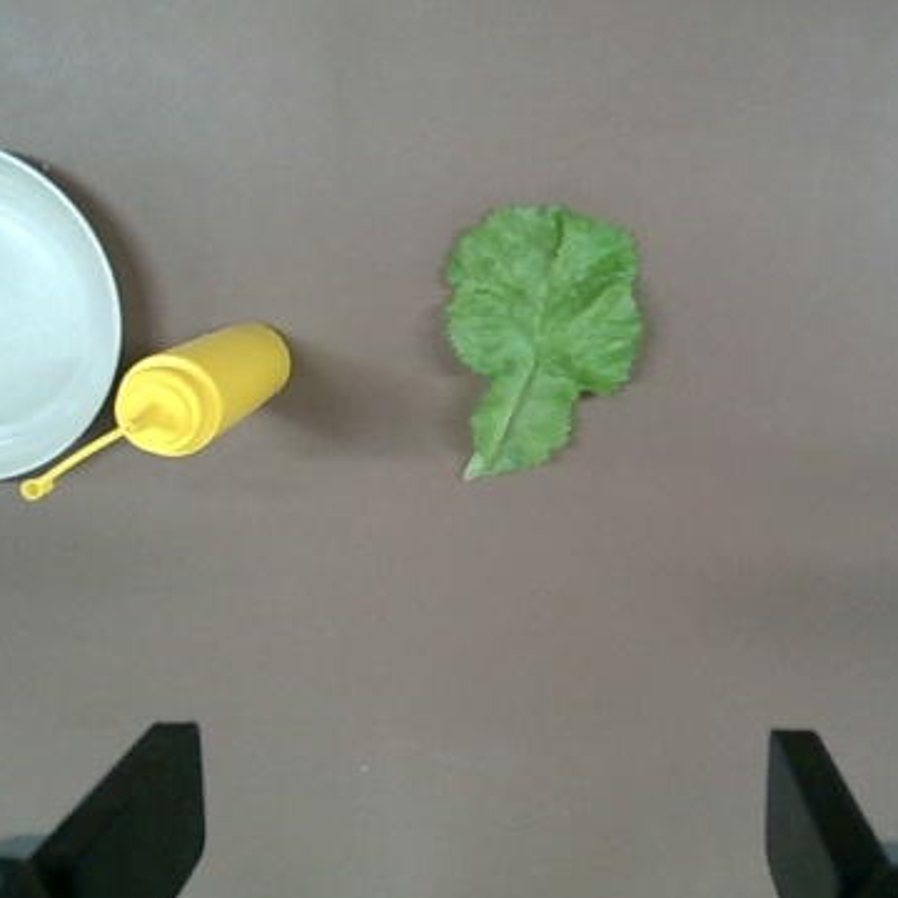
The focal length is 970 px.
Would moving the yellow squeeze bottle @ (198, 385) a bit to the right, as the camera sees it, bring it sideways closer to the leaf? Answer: yes
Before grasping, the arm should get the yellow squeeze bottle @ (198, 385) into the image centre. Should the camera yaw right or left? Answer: left
